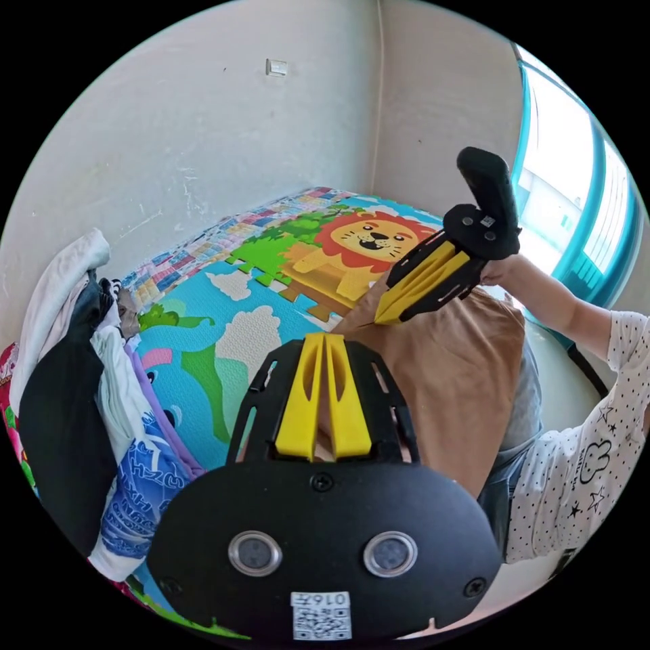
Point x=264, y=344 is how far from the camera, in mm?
342 mm
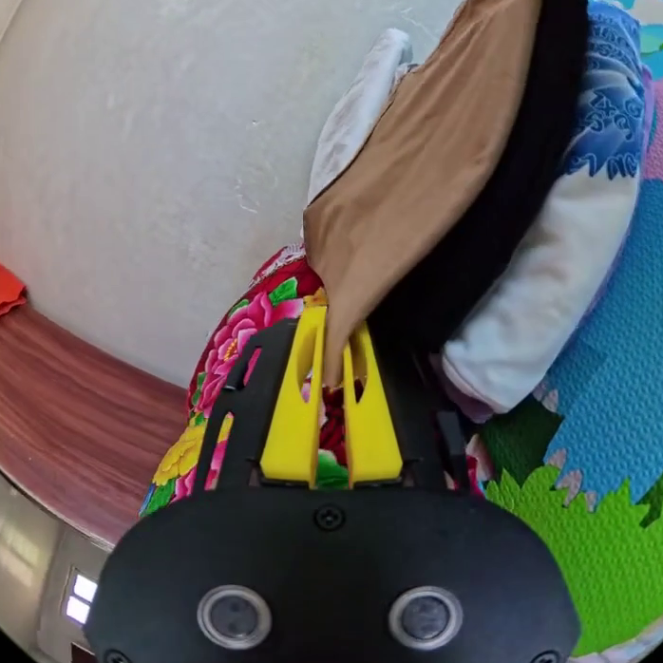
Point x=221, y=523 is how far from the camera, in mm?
47 mm
